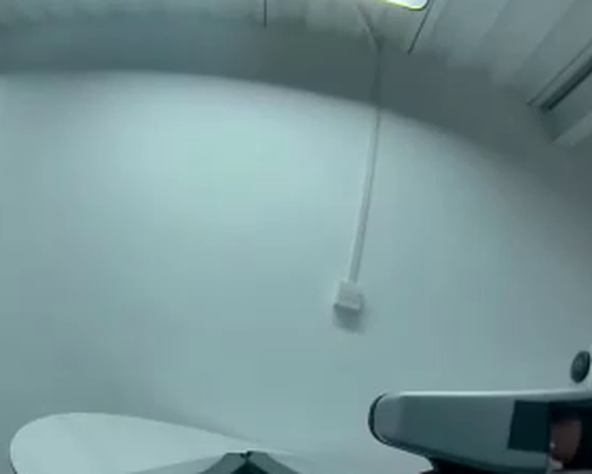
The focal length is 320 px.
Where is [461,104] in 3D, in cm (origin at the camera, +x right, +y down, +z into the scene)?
(81.1, -66.1, 149.4)

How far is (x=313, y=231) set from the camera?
3.970ft

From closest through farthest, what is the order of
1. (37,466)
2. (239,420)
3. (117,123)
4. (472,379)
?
1. (37,466)
2. (239,420)
3. (472,379)
4. (117,123)

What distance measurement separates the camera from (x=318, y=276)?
1.158 meters

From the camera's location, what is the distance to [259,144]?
4.293 ft

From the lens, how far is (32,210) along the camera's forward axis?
1152 millimetres

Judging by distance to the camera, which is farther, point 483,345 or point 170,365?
point 483,345

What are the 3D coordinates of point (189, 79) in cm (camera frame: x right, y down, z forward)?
(-47.2, -74.7, 139.8)

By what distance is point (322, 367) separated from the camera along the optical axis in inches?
41.73

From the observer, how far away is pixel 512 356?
1.149 metres

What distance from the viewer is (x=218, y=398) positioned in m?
0.992

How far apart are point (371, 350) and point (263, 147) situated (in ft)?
2.939

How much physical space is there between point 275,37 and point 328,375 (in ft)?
5.137

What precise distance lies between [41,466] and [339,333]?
0.967m

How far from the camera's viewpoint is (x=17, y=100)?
1329 mm

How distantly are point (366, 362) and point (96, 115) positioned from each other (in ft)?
5.209

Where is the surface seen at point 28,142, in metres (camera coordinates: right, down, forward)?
(-1.274, -0.521, 1.253)

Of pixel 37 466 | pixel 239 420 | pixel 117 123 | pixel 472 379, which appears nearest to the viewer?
pixel 37 466

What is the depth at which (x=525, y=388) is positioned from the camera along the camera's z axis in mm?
1115

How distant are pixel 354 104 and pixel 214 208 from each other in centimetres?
77.0

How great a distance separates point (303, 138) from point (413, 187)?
0.489m

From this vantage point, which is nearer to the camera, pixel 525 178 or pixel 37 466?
pixel 37 466

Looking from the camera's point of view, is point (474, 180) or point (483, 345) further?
point (474, 180)
